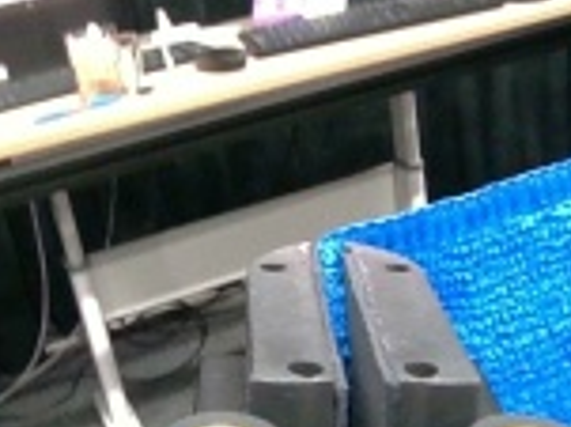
From the lens, the spot at (175, 383) is about 1.81 m away.
From the lens, the spot at (62, 32) is about 1.75 m away.
From the lens, the spot at (277, 349) is about 0.09 m away.
From the lens, the spot at (228, 247) is about 1.70 m away.
From the lens, the spot at (304, 409) is about 0.08 m away.
